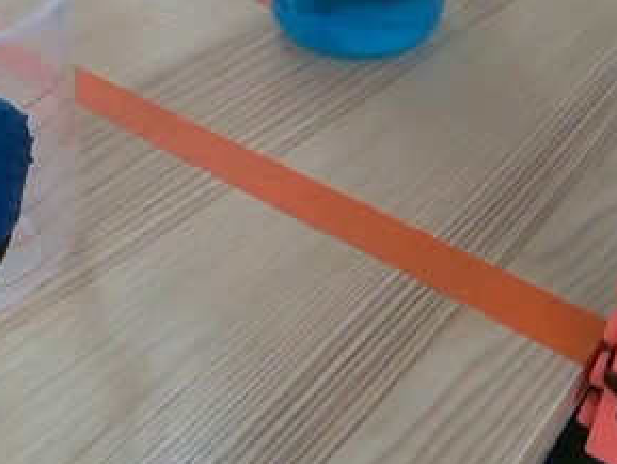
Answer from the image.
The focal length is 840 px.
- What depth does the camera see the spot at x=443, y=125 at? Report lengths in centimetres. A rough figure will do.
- Approx. 32 cm
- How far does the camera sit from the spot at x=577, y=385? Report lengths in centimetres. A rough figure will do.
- Approx. 22 cm
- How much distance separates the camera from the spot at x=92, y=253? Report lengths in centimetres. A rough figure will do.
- Approx. 25 cm
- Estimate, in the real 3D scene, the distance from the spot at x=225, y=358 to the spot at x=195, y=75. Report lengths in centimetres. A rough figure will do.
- Approx. 15 cm
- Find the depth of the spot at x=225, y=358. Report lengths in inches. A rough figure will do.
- Approx. 9 in
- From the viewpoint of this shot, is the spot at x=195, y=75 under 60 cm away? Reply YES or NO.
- YES
